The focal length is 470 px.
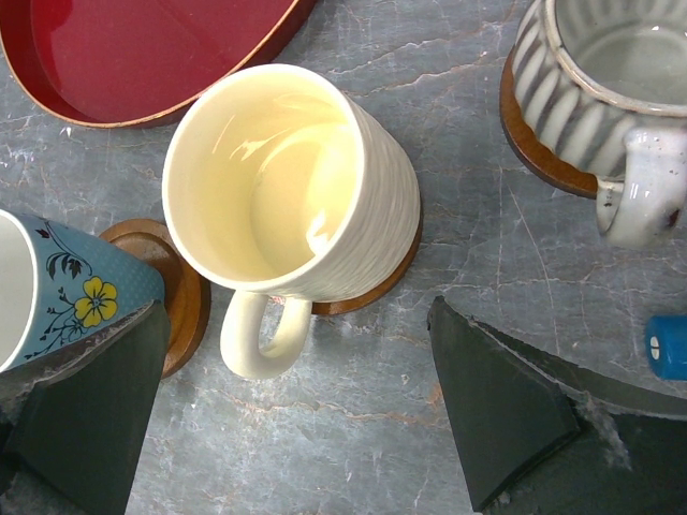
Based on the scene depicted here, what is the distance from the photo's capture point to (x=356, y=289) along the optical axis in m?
0.223

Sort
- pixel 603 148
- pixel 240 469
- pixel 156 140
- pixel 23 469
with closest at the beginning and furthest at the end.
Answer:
pixel 23 469 < pixel 603 148 < pixel 240 469 < pixel 156 140

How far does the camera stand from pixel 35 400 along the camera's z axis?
0.071 m

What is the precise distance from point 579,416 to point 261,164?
8.49 inches

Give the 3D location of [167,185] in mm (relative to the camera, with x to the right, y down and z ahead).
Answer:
(-75, -31, 193)

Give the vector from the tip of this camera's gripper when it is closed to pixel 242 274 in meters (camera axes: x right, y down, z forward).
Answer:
(-0.030, -0.010, 0.051)

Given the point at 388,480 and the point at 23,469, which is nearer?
the point at 23,469

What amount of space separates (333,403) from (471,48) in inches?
8.25

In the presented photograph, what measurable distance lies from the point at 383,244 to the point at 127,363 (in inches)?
4.70

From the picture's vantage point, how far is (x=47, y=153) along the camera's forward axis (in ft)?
1.144

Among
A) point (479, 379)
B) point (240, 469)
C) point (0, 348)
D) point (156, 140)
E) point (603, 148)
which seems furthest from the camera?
point (156, 140)

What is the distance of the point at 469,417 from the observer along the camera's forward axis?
0.384 ft

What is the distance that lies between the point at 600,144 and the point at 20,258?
274 mm

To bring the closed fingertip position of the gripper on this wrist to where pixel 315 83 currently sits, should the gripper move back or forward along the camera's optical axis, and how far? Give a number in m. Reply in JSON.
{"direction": "forward", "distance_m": 0.025}

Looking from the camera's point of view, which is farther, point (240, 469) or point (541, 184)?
point (240, 469)

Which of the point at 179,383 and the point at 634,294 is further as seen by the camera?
the point at 179,383

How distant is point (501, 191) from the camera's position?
0.246 m

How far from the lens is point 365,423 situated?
25.1cm

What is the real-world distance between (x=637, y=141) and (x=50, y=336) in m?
0.240

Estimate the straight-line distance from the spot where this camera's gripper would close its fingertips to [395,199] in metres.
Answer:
0.073

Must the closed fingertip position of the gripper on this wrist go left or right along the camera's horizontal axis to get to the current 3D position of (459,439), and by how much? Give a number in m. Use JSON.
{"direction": "right", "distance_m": 0.045}

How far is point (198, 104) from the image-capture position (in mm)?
189

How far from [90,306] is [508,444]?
0.192 meters

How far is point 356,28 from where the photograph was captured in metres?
0.282

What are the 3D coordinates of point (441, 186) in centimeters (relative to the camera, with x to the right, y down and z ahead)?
(5.2, -3.8, 25.5)

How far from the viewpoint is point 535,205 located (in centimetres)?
24.1

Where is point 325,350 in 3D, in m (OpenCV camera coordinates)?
(-0.011, 0.052, 0.262)
